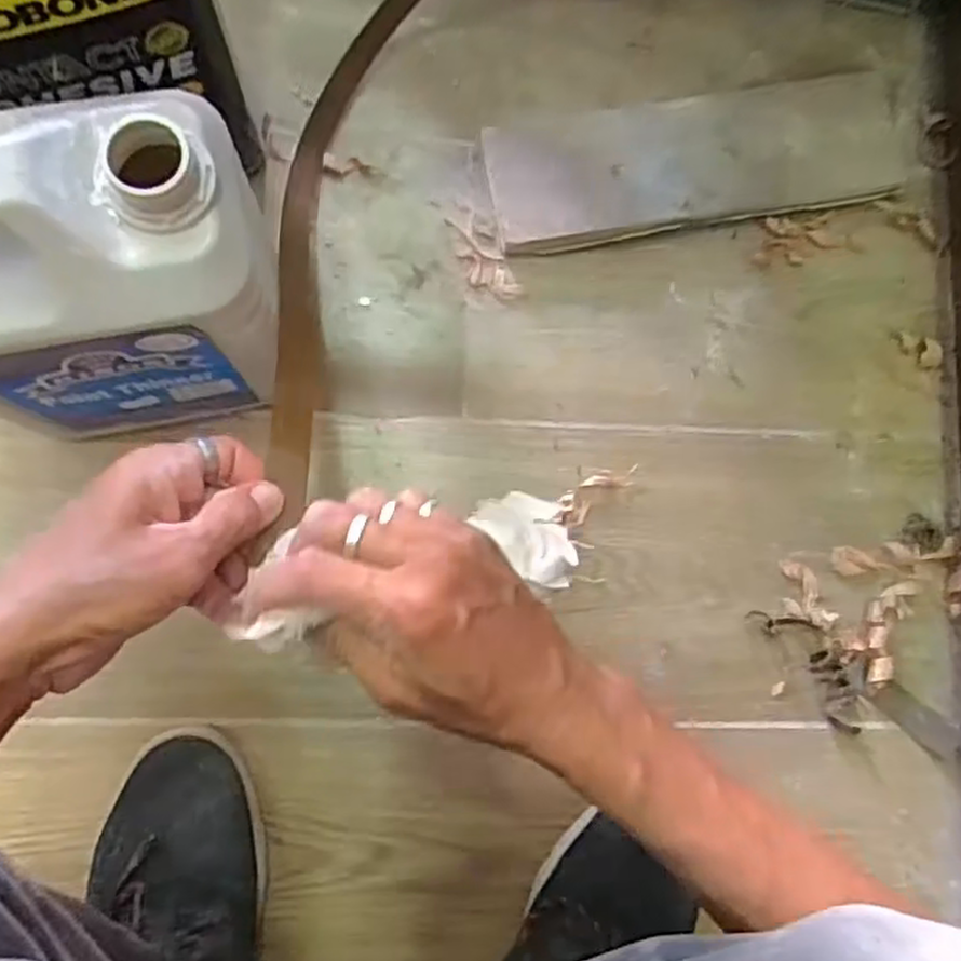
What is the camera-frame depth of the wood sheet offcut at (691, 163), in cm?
56.8
